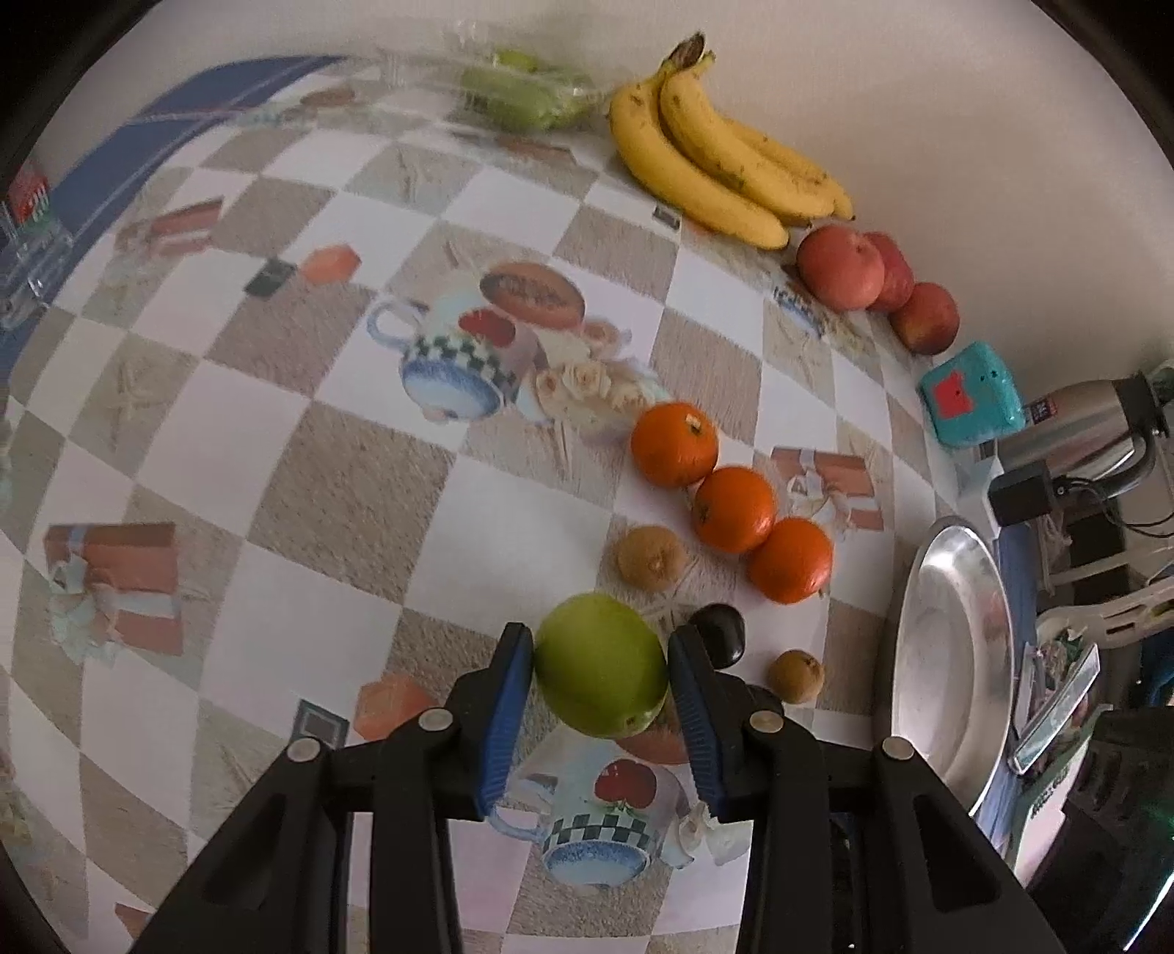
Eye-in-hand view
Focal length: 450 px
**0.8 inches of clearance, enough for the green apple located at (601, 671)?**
No

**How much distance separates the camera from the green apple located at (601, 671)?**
About 4.3 inches

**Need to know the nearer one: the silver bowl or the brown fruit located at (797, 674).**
The brown fruit

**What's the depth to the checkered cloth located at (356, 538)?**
About 5.7 inches

